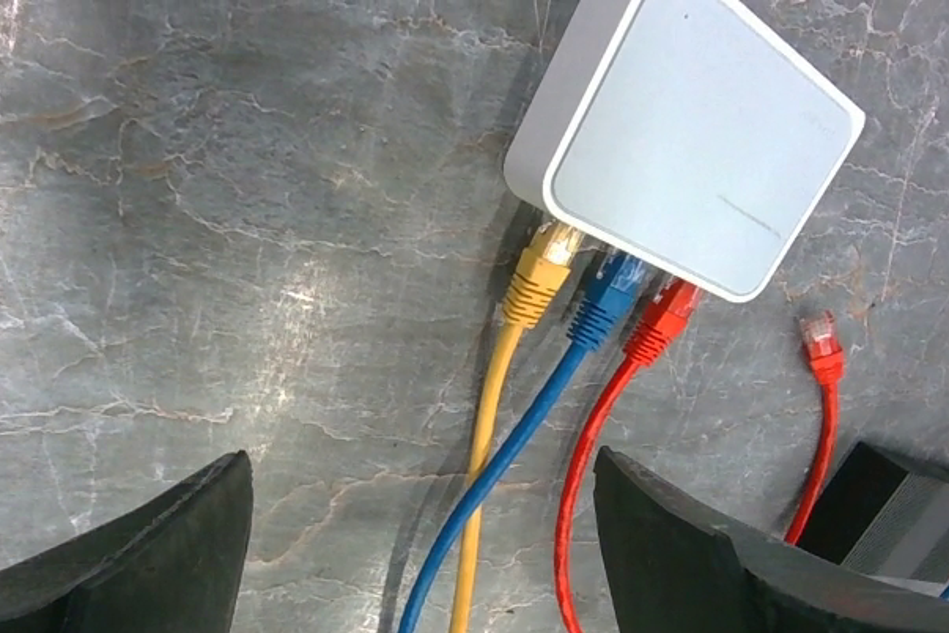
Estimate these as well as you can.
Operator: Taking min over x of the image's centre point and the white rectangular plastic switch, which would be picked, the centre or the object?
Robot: The centre.
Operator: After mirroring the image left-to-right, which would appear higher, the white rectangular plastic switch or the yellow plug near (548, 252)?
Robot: The white rectangular plastic switch.
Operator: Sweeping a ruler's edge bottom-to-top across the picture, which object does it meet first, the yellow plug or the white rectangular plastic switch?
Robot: The yellow plug.
